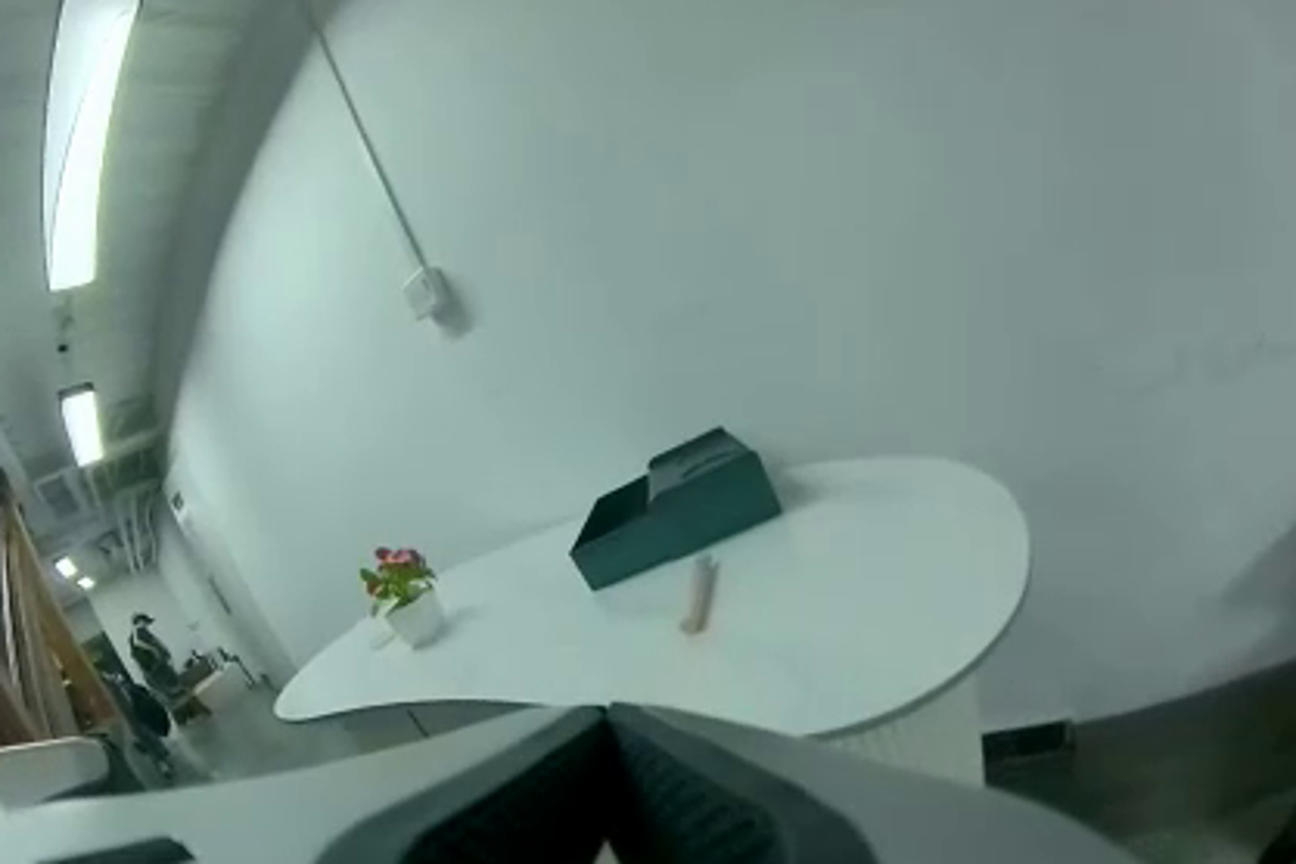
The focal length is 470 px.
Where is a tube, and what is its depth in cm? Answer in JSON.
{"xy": [700, 592], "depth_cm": 44.5}
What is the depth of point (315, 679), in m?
0.76
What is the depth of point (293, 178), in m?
1.06
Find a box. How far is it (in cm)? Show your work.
Location: (675, 505)
Endpoints: (573, 552), (762, 465)
Size in the image = √((762 − 573)² + (552 − 465)²) = 208 px
Real size ≈ 24.4 cm
Depth = focal length × real size ÷ size in the image = 470 × 24.4 ÷ 208 = 55.1 cm
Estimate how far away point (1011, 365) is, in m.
0.51
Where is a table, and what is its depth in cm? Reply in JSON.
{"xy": [887, 604], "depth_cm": 29.3}
